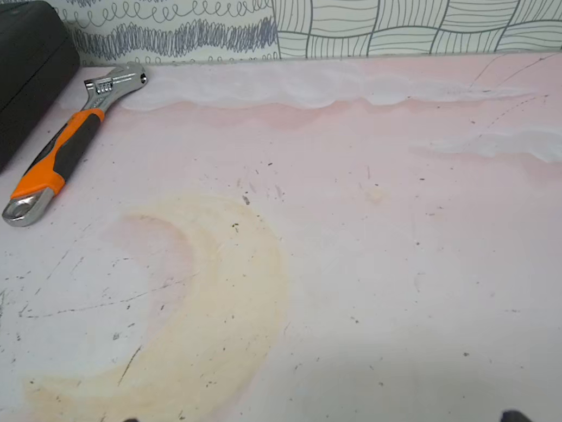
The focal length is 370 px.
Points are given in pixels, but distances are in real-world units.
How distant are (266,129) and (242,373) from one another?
7.46 inches

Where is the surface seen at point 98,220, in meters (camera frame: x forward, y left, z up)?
(0.266, 0.125, -0.007)

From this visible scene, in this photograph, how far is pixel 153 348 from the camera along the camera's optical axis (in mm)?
196

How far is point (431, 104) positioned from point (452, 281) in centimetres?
16.6

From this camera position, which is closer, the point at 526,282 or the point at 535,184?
the point at 526,282

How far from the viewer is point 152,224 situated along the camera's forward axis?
0.840ft

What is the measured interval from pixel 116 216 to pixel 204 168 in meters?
0.069

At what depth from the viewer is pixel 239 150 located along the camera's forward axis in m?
0.297

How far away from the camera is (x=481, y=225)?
214 mm

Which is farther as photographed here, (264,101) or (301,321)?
(264,101)

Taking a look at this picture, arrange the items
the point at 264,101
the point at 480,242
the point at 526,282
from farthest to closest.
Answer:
the point at 264,101
the point at 480,242
the point at 526,282

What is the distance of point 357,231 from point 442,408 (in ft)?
0.341

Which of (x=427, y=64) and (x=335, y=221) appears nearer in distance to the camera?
(x=335, y=221)

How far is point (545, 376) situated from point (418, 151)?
0.159 m

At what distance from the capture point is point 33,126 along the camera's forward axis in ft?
1.150

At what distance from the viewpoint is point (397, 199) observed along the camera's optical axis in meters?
0.239

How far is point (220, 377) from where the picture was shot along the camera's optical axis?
179 millimetres

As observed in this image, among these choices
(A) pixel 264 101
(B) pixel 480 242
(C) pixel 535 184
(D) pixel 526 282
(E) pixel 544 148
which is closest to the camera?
(D) pixel 526 282

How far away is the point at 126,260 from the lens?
0.238 meters

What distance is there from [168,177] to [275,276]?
0.406ft

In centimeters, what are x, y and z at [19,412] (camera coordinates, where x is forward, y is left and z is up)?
(18.5, 12.5, -9.1)

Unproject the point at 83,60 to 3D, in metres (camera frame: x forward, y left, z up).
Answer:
(0.470, 0.233, 0.167)

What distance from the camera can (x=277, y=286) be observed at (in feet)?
0.682
